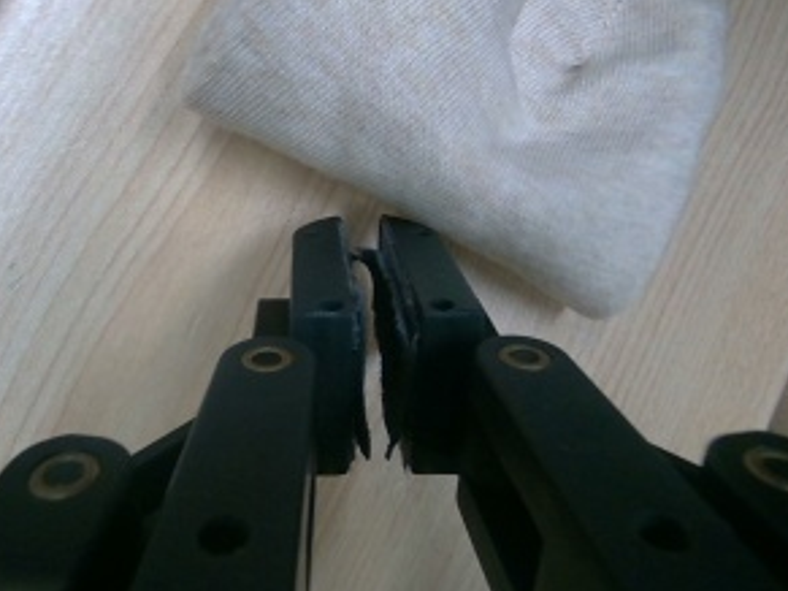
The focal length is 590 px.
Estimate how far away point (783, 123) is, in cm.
12.9
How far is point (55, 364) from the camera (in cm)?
10.1
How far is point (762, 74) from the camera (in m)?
0.127
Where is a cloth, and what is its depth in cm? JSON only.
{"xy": [488, 82], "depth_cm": 9.0}
